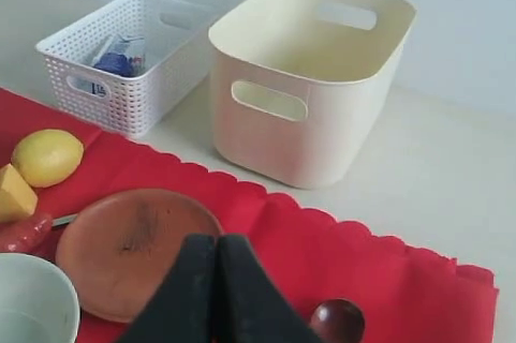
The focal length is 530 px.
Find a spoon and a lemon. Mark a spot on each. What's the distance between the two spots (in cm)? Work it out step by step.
Spoon: at (337, 321), depth ≈ 42.4 cm
Lemon: at (46, 157), depth ≈ 52.3 cm
Difference across the image ≈ 29.1 cm
Depth difference = 52.3 - 42.4 = 9.9 cm
Distance = √(difference across the image² + depth difference²) = √(29.1² + 9.9²) = 30.7 cm
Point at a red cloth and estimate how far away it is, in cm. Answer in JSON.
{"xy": [427, 307], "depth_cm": 44.1}
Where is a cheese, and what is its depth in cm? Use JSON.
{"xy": [3, 199], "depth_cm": 49.1}
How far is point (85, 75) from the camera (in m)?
0.590
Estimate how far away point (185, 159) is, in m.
0.599
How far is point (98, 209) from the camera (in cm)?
50.7
